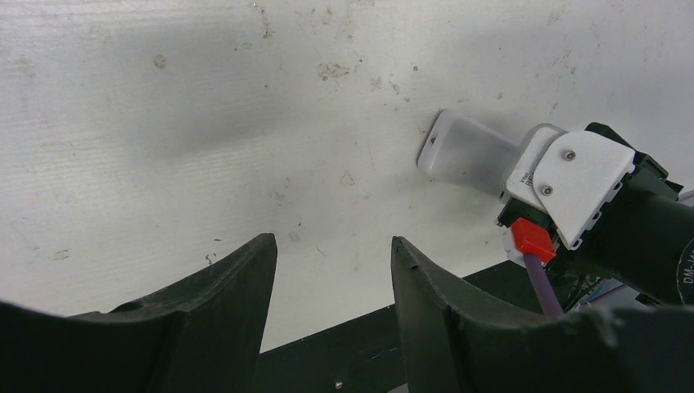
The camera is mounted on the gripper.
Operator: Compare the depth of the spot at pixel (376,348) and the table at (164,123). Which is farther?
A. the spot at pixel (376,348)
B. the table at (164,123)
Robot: A
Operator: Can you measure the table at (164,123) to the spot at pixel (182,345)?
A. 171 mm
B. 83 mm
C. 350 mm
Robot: A
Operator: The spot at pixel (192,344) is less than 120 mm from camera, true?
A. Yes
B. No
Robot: A
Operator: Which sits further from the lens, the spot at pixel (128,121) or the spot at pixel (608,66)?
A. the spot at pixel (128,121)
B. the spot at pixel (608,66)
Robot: B
